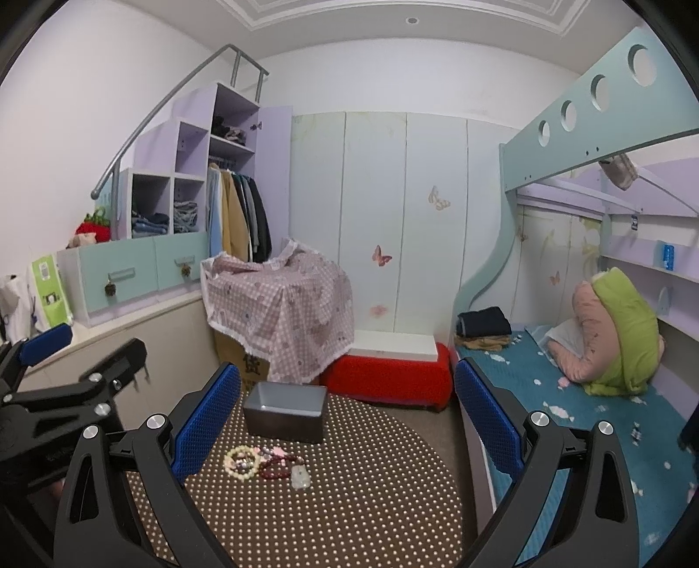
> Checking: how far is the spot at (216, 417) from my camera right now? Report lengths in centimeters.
About 8.4 centimeters.
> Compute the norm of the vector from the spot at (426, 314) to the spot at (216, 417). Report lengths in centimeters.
About 173.9 centimeters.
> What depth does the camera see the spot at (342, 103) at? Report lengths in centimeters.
About 154.2 centimeters.
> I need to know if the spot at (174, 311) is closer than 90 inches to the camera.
Yes.
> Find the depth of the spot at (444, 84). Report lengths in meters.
About 1.347 meters.
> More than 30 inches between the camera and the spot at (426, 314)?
Yes.
